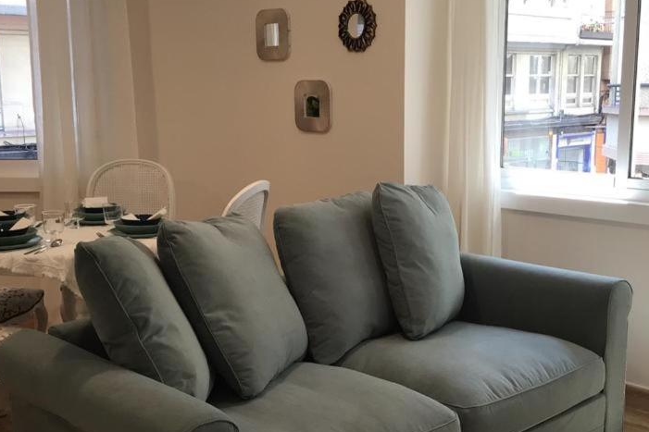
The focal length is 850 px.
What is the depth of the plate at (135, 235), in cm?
337.1
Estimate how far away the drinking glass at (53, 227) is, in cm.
354.9
